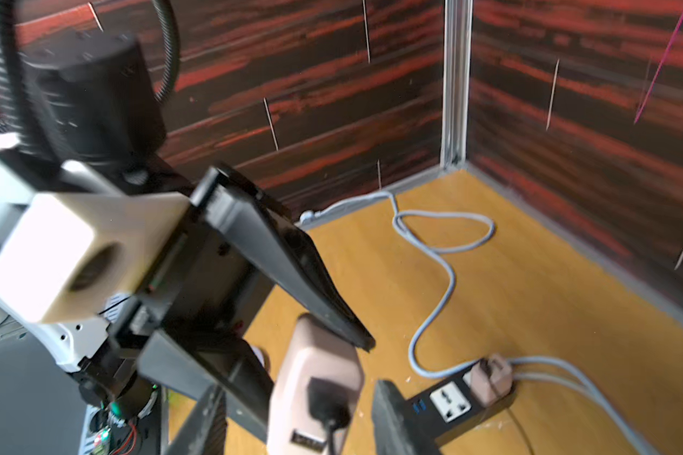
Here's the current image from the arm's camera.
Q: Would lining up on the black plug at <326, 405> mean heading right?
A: yes
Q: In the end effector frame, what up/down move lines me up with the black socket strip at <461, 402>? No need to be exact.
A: down: 32 cm
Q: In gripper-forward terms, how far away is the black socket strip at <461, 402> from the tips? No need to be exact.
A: roughly 23 cm
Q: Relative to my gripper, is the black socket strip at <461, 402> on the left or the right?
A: right
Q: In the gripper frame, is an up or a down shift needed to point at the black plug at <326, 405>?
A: down
